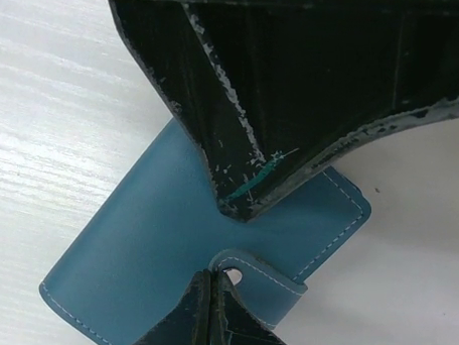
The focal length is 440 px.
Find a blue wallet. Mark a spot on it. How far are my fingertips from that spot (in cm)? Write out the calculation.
Where the fingertips would meet: pixel (210, 279), depth ≈ 15.0 cm
Blue wallet: pixel (159, 234), depth ≈ 15.3 cm
Ahead = object depth − fingertip depth = 15.3 − 15.0 = 0.3 cm
Right of the fingertips ≈ -1.8 cm
Down from the fingertips ≈ -1.5 cm
Distance = √(ahead² + right² + down²) = √(0.3² + (-1.8)² + (-1.5)²) = 2.4 cm
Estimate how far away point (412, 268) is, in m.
0.185
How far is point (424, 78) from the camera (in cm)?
6.5
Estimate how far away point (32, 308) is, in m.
0.177
